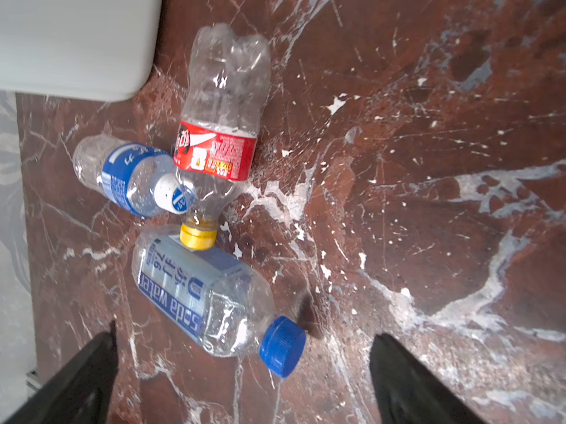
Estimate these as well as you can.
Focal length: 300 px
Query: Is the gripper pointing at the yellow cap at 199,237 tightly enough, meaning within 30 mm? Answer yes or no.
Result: no
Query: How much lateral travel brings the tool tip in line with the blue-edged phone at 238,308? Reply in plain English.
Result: I can't answer that: there isn't a blue-edged phone in the photo.
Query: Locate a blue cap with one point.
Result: 283,347
